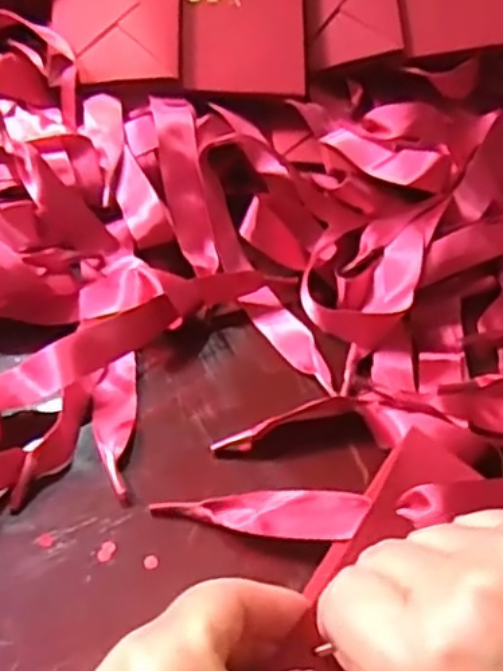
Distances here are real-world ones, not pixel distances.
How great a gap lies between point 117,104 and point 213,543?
0.25 m

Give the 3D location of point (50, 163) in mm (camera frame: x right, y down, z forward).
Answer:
(-102, -87, 405)

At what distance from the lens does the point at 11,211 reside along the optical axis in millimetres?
386

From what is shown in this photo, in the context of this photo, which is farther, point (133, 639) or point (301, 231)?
point (301, 231)

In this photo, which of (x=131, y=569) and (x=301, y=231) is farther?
(x=301, y=231)

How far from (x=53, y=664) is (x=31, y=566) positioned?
40 mm

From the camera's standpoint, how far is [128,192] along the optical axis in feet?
1.34

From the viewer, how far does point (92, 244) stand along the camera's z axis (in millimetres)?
409

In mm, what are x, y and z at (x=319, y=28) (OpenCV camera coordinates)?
(41, -183, 480)

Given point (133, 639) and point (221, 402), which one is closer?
point (133, 639)

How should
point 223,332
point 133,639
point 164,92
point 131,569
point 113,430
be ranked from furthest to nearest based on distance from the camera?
point 164,92 → point 223,332 → point 113,430 → point 131,569 → point 133,639

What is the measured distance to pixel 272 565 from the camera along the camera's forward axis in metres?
0.32

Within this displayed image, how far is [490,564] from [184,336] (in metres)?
0.21

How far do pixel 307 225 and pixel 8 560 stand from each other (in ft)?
0.78

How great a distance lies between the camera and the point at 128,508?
1.071ft

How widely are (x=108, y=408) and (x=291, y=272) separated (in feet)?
0.41

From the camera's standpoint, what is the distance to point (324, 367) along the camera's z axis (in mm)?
382

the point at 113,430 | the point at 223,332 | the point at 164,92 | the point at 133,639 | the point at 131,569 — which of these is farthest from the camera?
the point at 164,92

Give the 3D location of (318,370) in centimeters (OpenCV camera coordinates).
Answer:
(3.2, 1.7, 38.0)

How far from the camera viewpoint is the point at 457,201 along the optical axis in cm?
42.8

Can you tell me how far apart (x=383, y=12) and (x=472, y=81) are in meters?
0.07

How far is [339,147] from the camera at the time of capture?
443 millimetres

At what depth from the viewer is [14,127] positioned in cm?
41.7
